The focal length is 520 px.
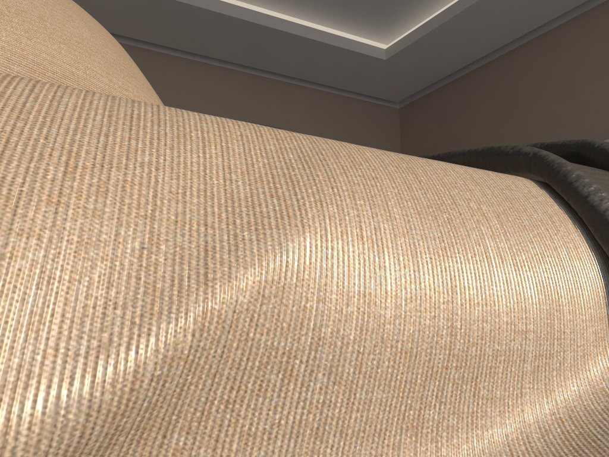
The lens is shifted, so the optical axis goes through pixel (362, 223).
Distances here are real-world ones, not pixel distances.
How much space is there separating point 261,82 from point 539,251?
3992 mm

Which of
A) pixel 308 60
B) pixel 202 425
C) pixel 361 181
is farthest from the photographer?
pixel 308 60

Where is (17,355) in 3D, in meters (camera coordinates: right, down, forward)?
(-0.12, 0.04, 0.18)

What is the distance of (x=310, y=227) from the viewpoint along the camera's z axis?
0.85 ft

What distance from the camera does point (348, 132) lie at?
4.38 meters

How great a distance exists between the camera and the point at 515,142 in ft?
12.0

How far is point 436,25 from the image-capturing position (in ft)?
11.5

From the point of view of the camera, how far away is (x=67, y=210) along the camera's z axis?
21cm

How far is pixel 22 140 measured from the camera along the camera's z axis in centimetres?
22

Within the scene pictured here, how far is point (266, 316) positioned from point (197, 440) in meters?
0.06

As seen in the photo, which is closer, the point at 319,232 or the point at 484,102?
the point at 319,232

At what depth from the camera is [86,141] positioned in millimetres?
237

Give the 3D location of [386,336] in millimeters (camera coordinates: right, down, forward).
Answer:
(12, 57, 265)

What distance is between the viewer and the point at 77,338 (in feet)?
0.61

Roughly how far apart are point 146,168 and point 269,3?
3.62 metres

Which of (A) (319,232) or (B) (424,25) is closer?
(A) (319,232)

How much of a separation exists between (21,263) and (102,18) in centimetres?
375

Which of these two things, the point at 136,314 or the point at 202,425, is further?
the point at 202,425

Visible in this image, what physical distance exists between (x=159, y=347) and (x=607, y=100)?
3.47 m

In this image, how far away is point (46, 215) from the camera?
7.9 inches

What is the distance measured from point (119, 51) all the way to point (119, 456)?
26.2 inches

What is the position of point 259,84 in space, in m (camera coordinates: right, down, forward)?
(-0.79, -1.07, 4.06)

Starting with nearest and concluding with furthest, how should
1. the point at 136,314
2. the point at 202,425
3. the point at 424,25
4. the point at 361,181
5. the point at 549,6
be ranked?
the point at 136,314
the point at 202,425
the point at 361,181
the point at 549,6
the point at 424,25
